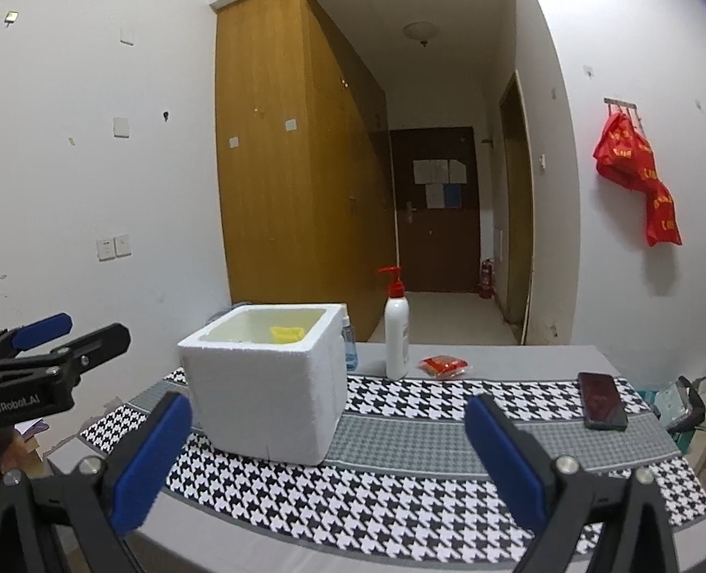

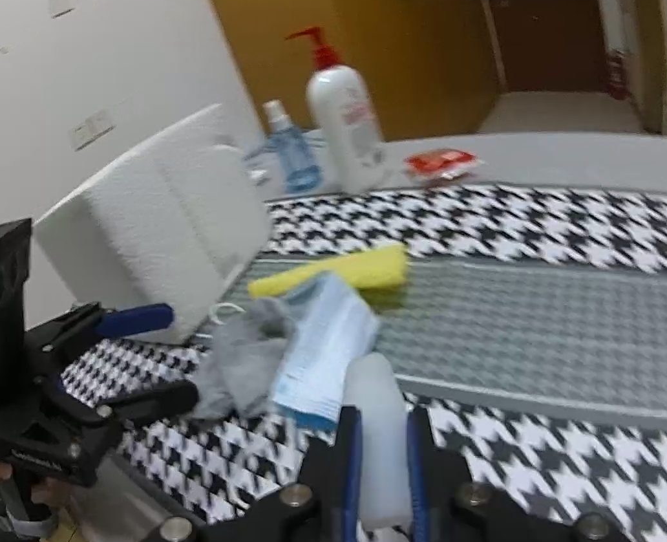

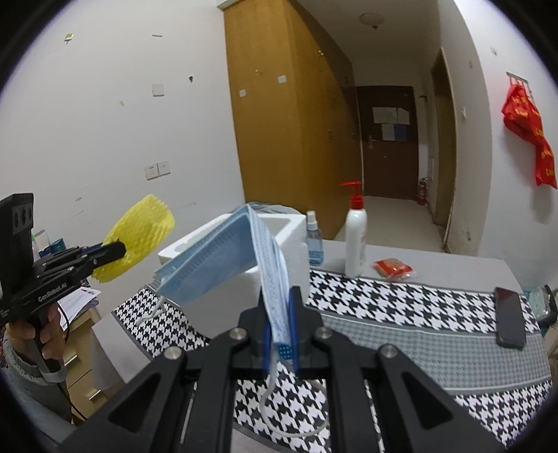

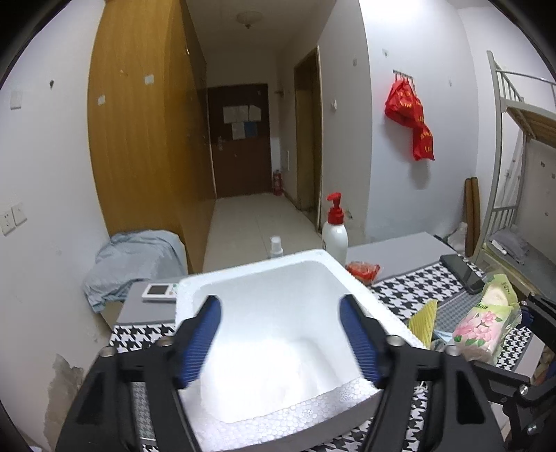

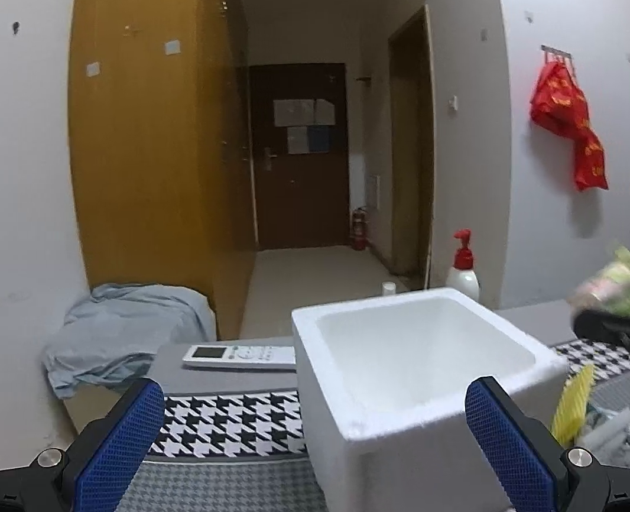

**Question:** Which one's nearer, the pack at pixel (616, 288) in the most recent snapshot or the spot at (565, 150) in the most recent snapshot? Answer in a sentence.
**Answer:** The pack at pixel (616, 288) in the most recent snapshot is in front.

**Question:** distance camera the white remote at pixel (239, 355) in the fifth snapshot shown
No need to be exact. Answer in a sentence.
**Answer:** I'd estimate 0.5 metres.

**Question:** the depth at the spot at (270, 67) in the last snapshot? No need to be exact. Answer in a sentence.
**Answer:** It's roughly 3.6 metres from the lens.

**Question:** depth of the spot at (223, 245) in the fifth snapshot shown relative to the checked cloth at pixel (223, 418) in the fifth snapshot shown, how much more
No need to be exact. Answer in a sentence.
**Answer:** The gap is 1.4 metres.

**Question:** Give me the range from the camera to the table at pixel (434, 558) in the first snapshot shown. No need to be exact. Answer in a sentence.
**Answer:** It's roughly 0.2 metres from the lens.

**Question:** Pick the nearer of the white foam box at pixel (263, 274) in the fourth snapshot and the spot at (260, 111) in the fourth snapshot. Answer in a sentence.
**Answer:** That would be the white foam box at pixel (263, 274) in the fourth snapshot.

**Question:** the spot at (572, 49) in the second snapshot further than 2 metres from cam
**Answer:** Yes

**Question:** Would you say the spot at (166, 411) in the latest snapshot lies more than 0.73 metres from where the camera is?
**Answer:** No

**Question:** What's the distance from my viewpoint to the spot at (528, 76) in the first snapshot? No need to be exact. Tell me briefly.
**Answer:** Maybe 1.5 metres.

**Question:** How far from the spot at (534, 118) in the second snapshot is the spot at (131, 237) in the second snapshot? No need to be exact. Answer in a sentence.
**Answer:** It comes to 3.1 metres.

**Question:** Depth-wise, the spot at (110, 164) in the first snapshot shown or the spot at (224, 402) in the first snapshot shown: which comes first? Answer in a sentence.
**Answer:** That would be the spot at (224, 402) in the first snapshot shown.

